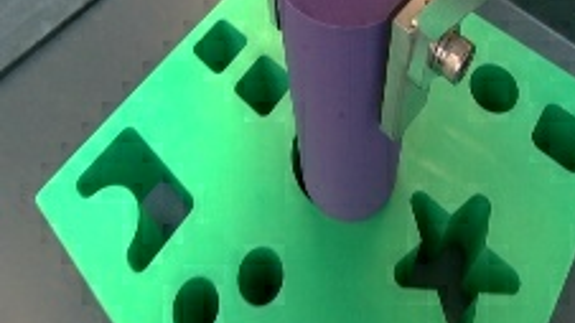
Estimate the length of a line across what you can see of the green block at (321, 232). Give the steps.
Physical span ≈ 24.2 cm
Edges: (91, 140), (547, 322)
Span in the image = √((547 − 91)² + (322 − 140)²) = 491 px
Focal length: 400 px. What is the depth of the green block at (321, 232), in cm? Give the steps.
Distance from the camera = focal length × physical span ÷ span in the image = 400 × 24.2 ÷ 491 = 19.7 cm
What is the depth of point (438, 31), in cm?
10.5
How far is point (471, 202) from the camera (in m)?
0.199
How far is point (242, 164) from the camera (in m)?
0.212
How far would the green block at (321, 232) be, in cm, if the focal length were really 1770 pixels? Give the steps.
Distance from the camera = focal length × physical span ÷ span in the image = 1770 × 24.2 ÷ 491 = 87.2 cm
